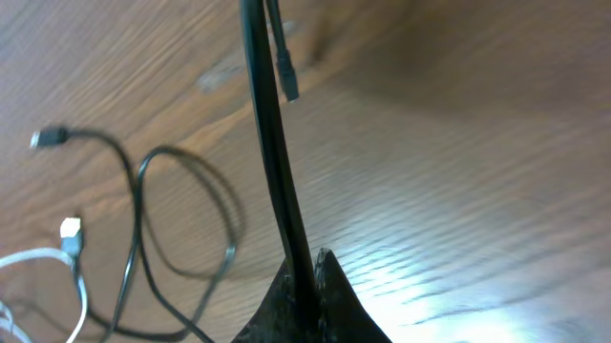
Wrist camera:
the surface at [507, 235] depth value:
17.0 centimeters
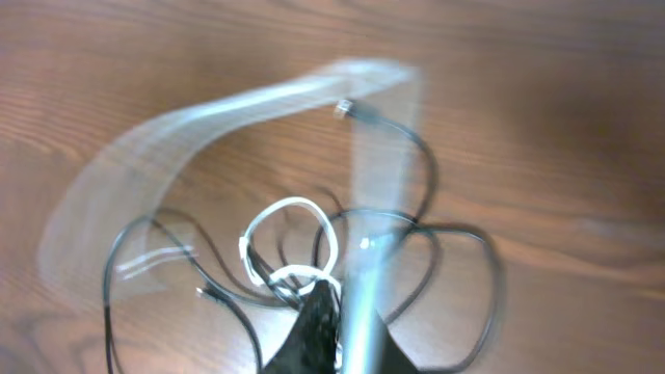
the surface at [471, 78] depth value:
31.5 centimeters
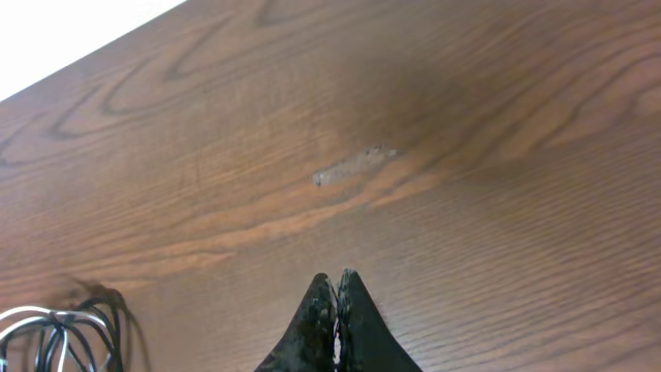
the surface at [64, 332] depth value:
37.2 centimeters
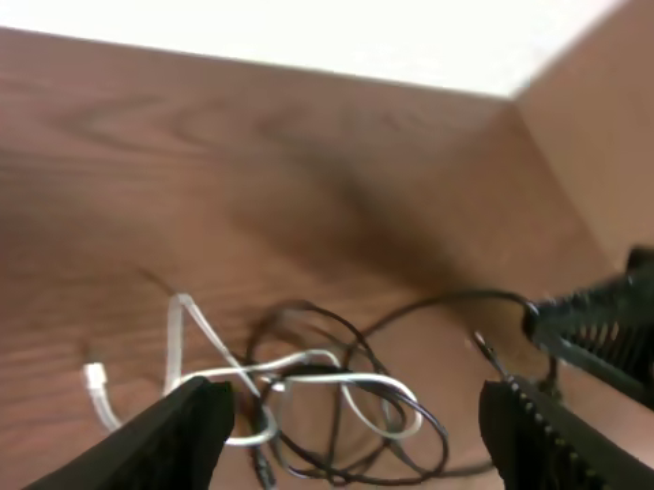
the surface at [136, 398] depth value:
32.5 centimeters
